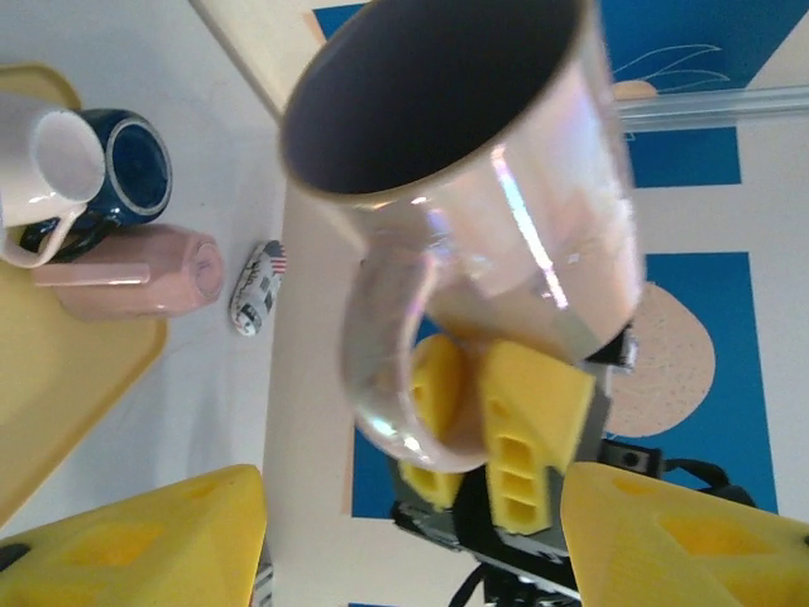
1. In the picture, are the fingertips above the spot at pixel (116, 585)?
Yes.
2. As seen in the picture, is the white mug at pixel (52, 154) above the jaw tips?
Yes.
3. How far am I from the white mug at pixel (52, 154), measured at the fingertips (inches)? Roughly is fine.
11 in from the fingertips.
